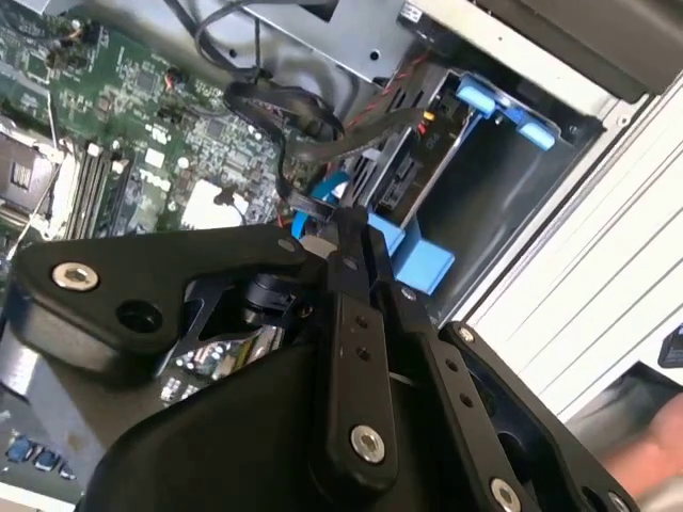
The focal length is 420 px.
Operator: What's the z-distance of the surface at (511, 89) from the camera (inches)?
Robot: 6.9
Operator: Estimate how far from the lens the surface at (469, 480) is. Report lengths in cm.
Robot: 6.9
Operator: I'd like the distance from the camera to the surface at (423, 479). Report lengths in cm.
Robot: 7.4
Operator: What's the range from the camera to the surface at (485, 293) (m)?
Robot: 0.212
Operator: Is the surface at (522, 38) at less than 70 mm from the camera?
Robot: No
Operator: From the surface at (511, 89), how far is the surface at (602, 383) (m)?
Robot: 0.400
